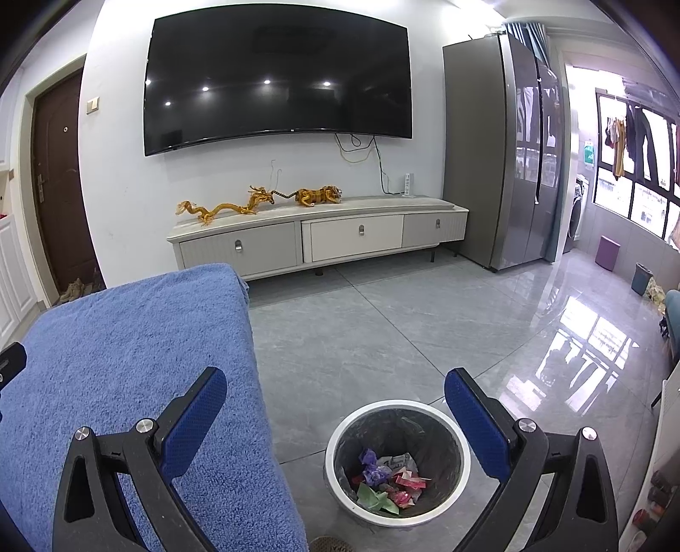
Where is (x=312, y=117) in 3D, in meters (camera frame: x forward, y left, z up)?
(1.176, 0.125, 0.968)

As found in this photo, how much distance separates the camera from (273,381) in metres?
0.850

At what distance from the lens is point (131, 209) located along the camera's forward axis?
1057 millimetres

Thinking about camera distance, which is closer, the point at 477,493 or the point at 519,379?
the point at 477,493

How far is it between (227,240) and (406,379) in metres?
0.953

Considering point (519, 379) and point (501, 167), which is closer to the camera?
point (519, 379)

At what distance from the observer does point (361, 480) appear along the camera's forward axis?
44.4 cm

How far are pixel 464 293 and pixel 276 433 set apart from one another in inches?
47.69

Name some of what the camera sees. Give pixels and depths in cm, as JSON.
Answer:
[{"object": "TV cabinet", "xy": [319, 238], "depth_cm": 130.6}, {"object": "white-rimmed trash bin", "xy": [340, 433], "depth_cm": 41.1}, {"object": "grey fridge", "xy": [502, 153], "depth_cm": 121.4}, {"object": "blue-towel-covered table", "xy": [127, 382], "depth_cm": 23.2}, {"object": "wall TV", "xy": [276, 81], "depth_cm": 99.2}]

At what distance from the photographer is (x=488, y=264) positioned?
5.226 ft

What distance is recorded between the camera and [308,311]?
1.220 meters

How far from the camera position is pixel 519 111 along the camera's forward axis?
1.027m

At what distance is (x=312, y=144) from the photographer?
131.3 cm

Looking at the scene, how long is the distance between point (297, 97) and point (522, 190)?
1505mm

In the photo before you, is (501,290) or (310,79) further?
(501,290)

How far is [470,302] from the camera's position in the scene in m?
1.282

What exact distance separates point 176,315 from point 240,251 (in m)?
0.859

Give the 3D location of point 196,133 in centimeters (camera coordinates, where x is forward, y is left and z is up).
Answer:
(97.7, 69.4, 81.0)
